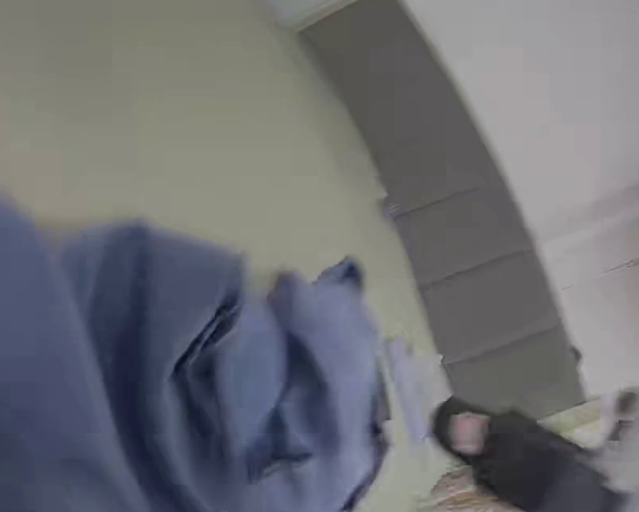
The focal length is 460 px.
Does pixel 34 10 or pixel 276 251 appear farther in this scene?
pixel 276 251

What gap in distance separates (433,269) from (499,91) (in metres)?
1.416

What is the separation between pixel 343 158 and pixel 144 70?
568mm

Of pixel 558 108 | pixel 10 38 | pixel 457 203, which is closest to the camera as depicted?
pixel 10 38

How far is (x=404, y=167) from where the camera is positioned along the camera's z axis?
999 mm

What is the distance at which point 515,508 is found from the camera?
0.213 metres

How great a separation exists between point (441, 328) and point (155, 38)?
757 mm

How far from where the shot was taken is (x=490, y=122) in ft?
7.238

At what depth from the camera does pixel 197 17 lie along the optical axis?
0.430 metres

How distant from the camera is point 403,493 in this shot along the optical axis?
51.8cm

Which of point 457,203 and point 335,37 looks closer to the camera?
point 457,203

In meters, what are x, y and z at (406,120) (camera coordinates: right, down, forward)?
(0.205, -0.312, 1.028)

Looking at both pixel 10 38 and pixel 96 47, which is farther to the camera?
pixel 96 47

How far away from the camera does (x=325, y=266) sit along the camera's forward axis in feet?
1.559

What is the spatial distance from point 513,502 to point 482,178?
0.831m

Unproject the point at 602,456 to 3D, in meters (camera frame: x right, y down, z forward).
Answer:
(0.178, 0.111, 0.228)

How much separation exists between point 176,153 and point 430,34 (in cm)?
150.9

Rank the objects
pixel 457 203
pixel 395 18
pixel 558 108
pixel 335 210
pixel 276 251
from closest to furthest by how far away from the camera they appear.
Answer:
pixel 276 251, pixel 335 210, pixel 457 203, pixel 395 18, pixel 558 108

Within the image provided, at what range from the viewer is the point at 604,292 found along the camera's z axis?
5.369 meters

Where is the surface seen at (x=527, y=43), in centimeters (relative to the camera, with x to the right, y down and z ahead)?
(86.6, -88.4, 165.6)

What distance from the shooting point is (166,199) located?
0.770 feet

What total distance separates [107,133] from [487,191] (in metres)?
0.871

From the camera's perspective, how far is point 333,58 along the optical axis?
1.127 meters
